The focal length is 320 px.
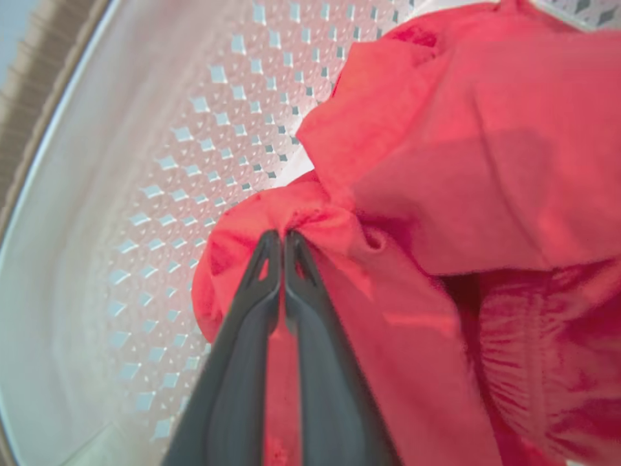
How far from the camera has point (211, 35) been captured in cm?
23.1

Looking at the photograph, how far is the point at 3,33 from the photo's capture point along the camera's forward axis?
27.8cm

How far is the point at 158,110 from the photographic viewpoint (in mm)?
243

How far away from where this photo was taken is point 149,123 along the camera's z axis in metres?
0.24
